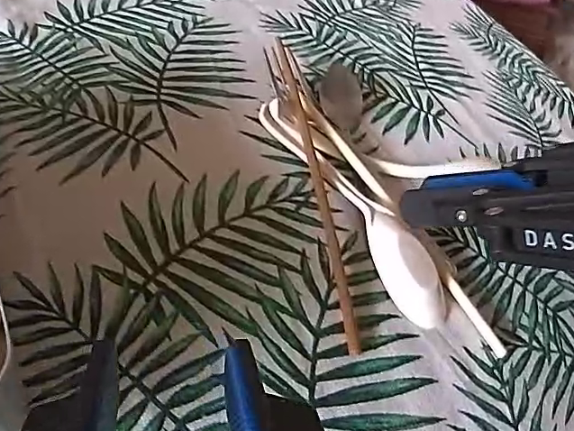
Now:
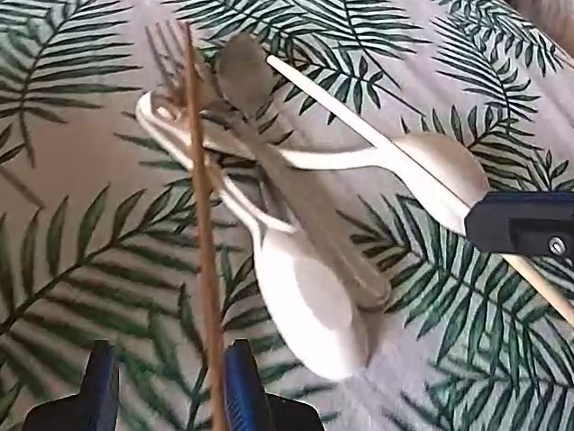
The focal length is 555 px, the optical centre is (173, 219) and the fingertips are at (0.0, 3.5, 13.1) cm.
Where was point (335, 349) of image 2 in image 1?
[425, 306]
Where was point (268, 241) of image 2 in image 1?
[377, 219]
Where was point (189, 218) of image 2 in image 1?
[305, 201]
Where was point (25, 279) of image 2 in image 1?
[177, 233]
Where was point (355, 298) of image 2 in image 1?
[438, 270]
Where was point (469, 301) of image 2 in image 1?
[512, 288]
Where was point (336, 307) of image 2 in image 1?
[428, 273]
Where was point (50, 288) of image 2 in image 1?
[198, 242]
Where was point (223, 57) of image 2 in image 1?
[324, 82]
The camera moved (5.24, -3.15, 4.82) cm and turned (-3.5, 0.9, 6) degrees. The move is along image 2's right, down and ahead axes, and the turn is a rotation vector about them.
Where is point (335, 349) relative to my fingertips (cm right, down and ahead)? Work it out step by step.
Match in image 1: (425, 306)
Lens distortion: noticeable, but triangulation still works here
Corrected for the turn = (425, 306) rotated by (3.5, -0.9, -6) degrees = (419, 245)
Parallax in y = 245 - 349 = -104 px
Pixels from centre = 245 - 219 = 26 px
Depth = (focal length * move down - pixels from centre * move ahead) / parallax = (555 * (-3.15) - 26 * 4.82) / (-104) = (-1748.25 - 125.32) / (-104) = -1873.57 / (-104) = 18.0 cm
Right of the camera ~ 5.6 cm
Down from the camera ~ 4.4 cm
From the fingertips = (right, down, depth) - fingertips = (5.6, 4.4, 18.0) - (0.0, 3.5, 13.1) = (5.6, 0.9, 4.9) cm
Would the fingertips close on that exact spot? no
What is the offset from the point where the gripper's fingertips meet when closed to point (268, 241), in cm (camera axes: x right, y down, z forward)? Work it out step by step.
Match in image 1: (377, 219)
Lens distortion: too large to triangulate
Depth ~ 19.8 cm
Right of the camera = (x - centre x) * depth / focal length = (268 - 173) * 19.8 / 555 = 3.4 cm
Down from the camera = (y - centre y) * depth / focal length = (241 - 219) * 19.8 / 555 = 0.8 cm
From the fingertips = (right, down, depth) - fingertips = (3.4, 0.8, 19.8) - (0.0, 3.5, 13.1) = (3.4, -2.7, 6.7) cm
Would the fingertips close on that exact spot? no
